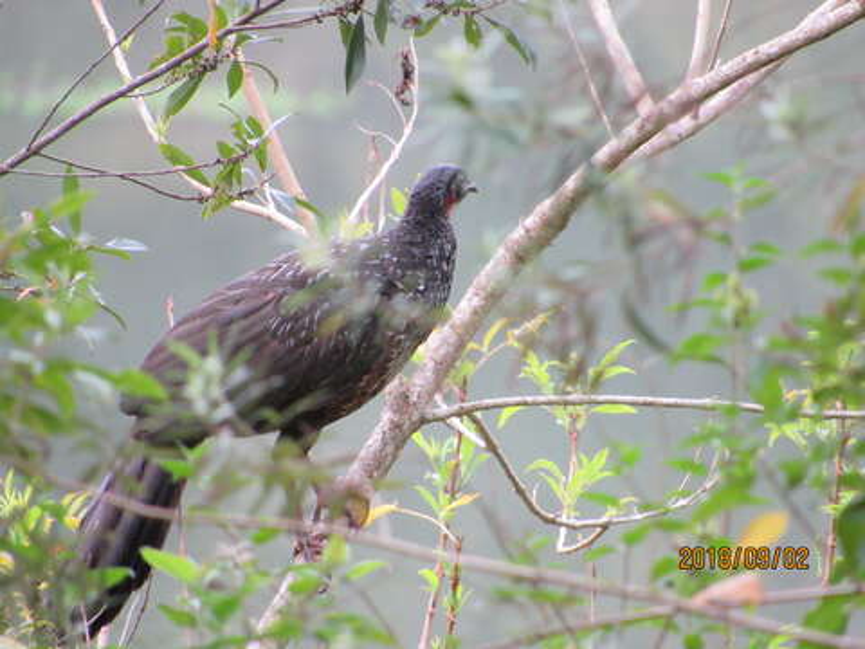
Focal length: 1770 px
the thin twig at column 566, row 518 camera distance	2.1 m
